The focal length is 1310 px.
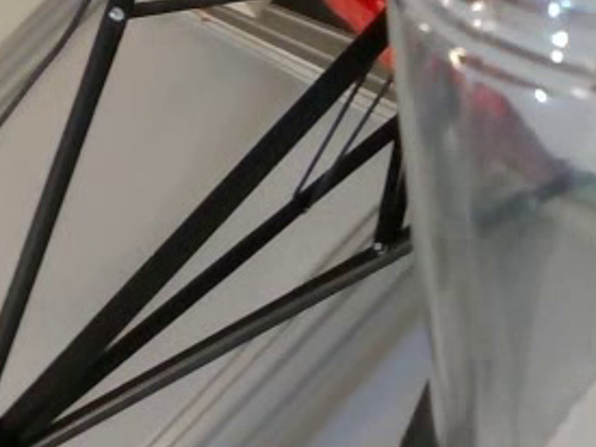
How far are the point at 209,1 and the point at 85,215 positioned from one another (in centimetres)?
104.9

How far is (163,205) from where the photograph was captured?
5.821 feet

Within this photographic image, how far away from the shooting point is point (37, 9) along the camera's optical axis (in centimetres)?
275.1

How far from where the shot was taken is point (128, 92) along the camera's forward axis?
2082 millimetres

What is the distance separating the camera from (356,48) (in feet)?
3.07

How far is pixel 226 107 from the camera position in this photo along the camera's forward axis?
72.01 inches

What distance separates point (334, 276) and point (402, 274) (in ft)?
1.08

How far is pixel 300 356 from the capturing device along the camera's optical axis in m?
1.16

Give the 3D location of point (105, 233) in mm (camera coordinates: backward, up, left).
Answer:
(-1836, -13, 265)

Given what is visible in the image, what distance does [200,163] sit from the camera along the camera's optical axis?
70.01 inches

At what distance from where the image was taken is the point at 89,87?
35.85 inches

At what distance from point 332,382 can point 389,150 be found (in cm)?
28.5

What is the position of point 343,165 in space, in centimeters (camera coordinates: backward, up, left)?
(-108.4, 4.8, -3.8)

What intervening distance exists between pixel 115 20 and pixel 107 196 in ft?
3.36

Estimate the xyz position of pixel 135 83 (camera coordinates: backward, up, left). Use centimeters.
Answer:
(-208.8, 22.1, 25.5)

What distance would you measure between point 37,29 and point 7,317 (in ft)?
5.97

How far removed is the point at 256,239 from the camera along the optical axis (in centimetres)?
103.5
